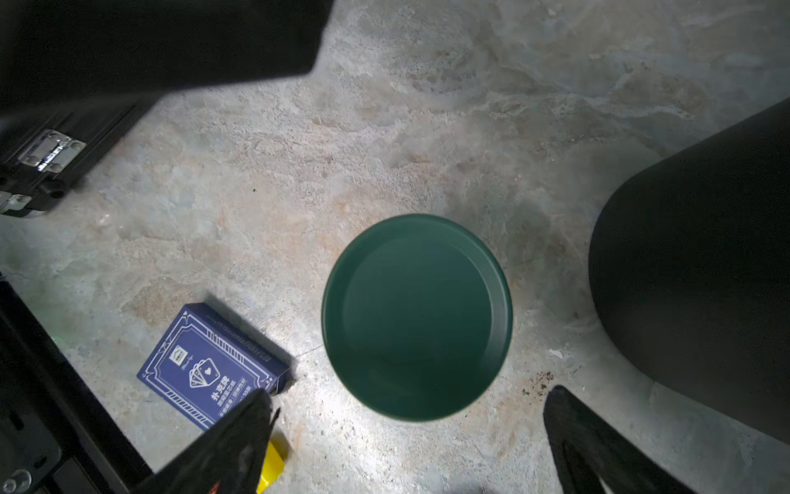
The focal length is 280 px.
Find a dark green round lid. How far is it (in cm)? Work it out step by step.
Location: (418, 311)
Opposite edges: (322, 317), (512, 317)
Span in the image = 512 - 322 = 190 px
True span ~ 8.7 cm
Depth = focal length * true span / span in the image = 280 * 8.7 / 190 = 12.8 cm
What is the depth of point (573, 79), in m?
0.24
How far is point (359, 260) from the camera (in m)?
0.13
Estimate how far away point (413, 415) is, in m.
0.12
